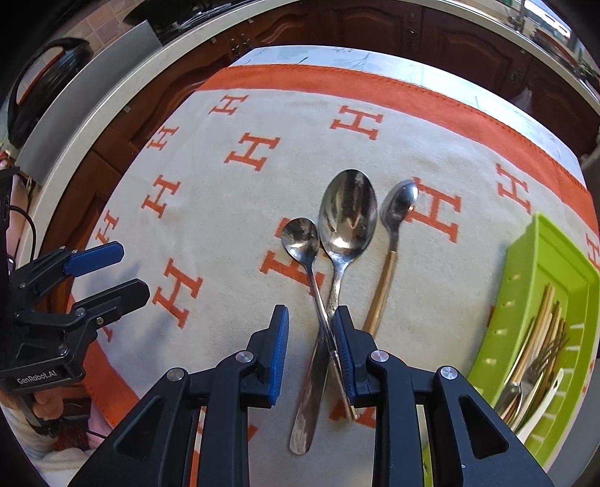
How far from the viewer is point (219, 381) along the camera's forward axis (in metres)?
0.065

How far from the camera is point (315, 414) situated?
0.127 m

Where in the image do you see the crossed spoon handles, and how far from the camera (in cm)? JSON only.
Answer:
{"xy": [326, 318], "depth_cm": 14.6}

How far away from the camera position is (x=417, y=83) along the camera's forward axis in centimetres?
21.8

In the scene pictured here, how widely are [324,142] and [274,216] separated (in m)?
0.086

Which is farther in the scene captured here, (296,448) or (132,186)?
(132,186)

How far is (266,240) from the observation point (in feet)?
0.559

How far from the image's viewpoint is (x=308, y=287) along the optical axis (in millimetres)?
155

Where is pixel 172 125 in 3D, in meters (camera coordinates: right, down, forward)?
(-0.203, -0.195, 0.252)

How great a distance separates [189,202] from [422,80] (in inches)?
13.20

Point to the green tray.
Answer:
(525, 284)

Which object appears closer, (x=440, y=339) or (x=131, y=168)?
(x=440, y=339)

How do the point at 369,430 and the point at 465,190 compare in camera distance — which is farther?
the point at 465,190

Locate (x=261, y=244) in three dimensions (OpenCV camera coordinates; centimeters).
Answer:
(-3.7, -1.0, 17.0)

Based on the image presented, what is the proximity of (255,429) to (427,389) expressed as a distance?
0.129 m

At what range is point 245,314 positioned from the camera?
15.6 cm

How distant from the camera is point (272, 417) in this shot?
0.130 m

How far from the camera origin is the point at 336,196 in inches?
5.84

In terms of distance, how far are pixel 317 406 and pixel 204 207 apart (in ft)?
0.608
